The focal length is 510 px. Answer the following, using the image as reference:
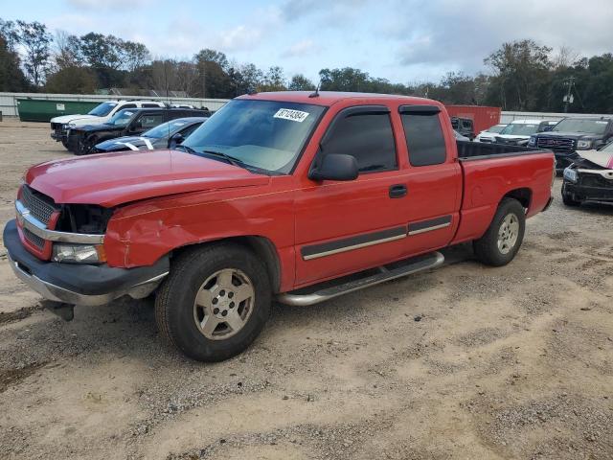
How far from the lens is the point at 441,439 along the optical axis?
2.97 meters

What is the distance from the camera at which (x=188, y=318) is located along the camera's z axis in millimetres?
3414

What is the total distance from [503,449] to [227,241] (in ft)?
7.15

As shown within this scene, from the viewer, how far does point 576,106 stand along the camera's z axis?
59719 millimetres

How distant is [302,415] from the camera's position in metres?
3.15

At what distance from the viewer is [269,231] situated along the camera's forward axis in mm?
3693

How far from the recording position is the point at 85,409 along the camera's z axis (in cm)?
313

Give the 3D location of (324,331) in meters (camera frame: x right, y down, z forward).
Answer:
(0.15, 0.85, 4.30)

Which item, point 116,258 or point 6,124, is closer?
point 116,258

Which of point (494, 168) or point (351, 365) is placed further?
point (494, 168)

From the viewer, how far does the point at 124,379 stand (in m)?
3.45

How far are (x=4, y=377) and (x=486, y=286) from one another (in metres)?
4.50

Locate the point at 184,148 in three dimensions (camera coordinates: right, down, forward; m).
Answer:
(-1.09, -0.73, 4.55)

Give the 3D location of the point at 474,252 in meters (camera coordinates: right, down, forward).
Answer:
(2.01, 0.27, 6.07)

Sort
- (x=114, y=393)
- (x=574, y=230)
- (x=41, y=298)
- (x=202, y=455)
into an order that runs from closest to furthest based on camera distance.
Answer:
(x=202, y=455) < (x=114, y=393) < (x=41, y=298) < (x=574, y=230)

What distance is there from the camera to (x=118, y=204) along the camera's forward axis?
304cm

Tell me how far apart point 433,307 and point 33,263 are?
3438mm

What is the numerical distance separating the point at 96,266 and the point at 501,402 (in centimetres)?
274

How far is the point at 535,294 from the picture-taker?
5281 millimetres

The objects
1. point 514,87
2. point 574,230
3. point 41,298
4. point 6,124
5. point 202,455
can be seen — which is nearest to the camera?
point 202,455

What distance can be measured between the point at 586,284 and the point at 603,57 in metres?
67.5

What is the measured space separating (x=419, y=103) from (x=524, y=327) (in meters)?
2.29
